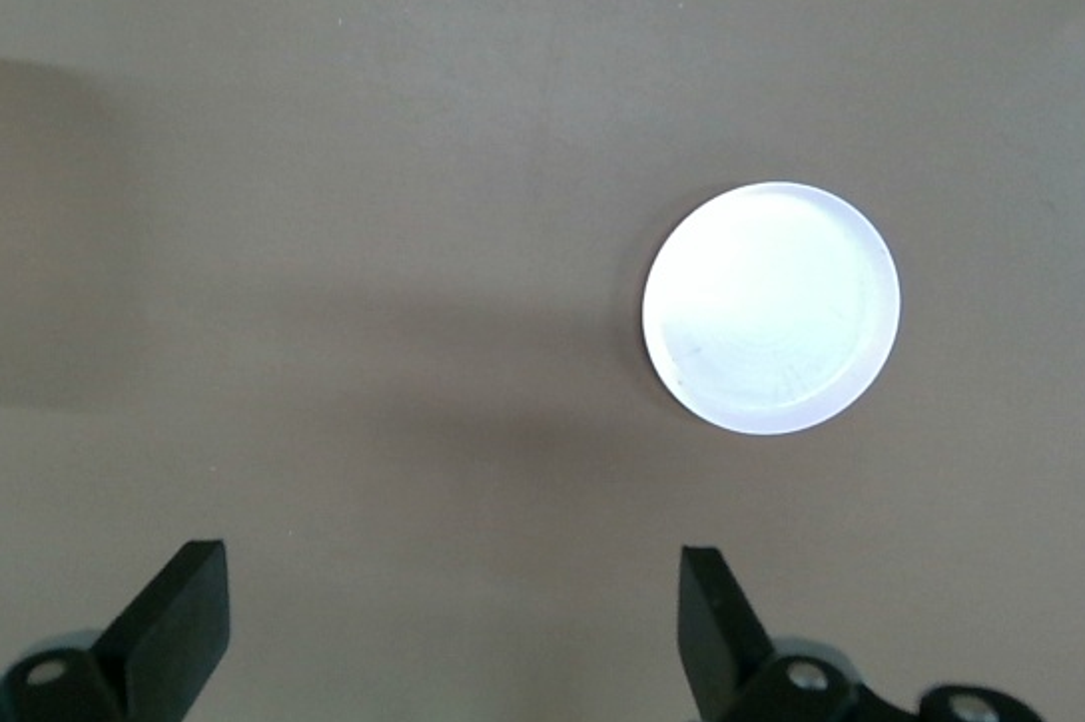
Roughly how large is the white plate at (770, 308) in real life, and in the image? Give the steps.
Physical size ≈ 18.7 cm
Edges: (678, 401), (863, 216)
Size in pixels = √((863 - 678)² + (401 - 216)²) = 262 px
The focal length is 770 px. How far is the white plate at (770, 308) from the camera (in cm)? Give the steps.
Depth = focal length × physical size / size in pixels = 770 × 18.7 / 262 = 55.0 cm
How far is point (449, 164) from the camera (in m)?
0.559
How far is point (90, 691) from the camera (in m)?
0.104
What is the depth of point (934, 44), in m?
0.542
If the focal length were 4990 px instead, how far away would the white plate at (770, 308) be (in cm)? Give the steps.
Depth = focal length × physical size / size in pixels = 4990 × 18.7 / 262 = 356.2 cm
